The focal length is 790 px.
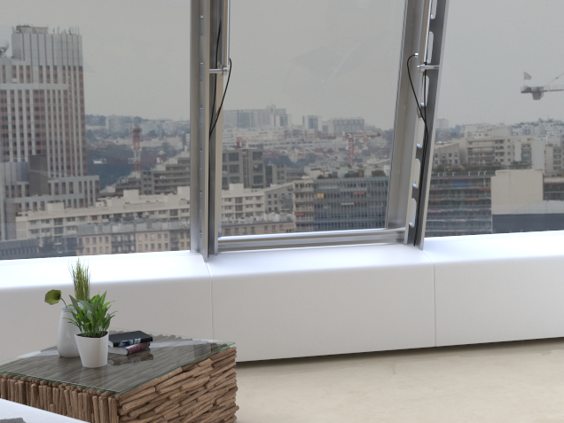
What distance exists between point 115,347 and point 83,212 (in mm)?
1564

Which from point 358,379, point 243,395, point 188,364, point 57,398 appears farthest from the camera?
point 358,379

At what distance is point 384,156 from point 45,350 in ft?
9.16

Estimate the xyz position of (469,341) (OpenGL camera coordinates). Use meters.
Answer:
(1.29, -0.90, -5.58)

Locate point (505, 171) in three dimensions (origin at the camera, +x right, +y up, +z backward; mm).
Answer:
(1653, 298, -5979)

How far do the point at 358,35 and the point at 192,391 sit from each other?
2725 millimetres

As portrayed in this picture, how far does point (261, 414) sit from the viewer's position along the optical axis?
4332mm

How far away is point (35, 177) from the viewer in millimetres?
5149

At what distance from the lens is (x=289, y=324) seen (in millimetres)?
5267

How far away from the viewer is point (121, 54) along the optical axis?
16.4 ft

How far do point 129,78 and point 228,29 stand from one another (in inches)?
29.7

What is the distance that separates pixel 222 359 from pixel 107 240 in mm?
1714

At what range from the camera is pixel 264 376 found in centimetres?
505

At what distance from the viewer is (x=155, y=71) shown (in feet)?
16.7

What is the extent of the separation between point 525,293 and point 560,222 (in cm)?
89

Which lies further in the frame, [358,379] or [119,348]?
[358,379]

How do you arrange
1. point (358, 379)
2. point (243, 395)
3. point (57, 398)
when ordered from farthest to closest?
point (358, 379) → point (243, 395) → point (57, 398)

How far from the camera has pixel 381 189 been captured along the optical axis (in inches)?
228

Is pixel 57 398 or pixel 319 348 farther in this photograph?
pixel 319 348

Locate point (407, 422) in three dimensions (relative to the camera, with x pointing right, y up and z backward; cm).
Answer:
(65, -110, -419)

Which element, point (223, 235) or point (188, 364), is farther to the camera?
point (223, 235)

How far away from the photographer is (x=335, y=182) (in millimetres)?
5682

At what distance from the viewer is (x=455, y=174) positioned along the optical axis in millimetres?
5890
